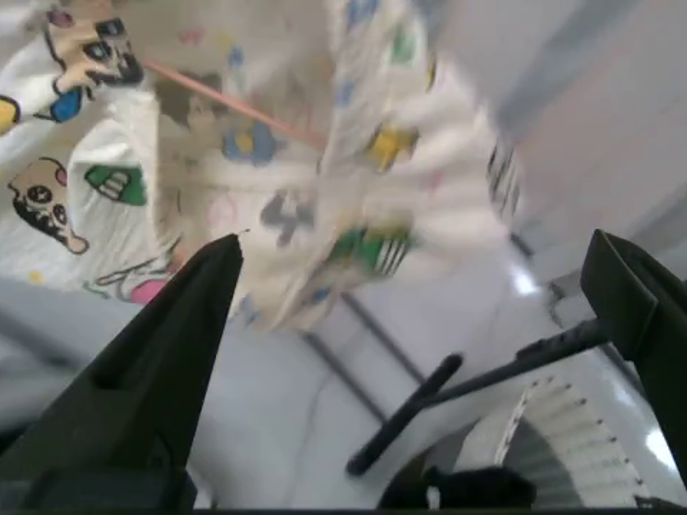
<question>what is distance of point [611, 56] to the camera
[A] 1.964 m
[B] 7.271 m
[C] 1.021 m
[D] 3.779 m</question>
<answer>C</answer>
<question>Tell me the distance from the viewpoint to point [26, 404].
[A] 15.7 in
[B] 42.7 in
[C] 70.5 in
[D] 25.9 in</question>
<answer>D</answer>
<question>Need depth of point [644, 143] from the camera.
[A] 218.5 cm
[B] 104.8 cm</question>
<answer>B</answer>
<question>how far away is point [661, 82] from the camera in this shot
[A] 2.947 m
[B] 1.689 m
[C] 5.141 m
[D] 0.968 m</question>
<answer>D</answer>
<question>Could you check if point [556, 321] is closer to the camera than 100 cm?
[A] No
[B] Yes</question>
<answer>A</answer>
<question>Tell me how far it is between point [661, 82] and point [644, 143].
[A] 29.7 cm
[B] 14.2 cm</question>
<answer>B</answer>
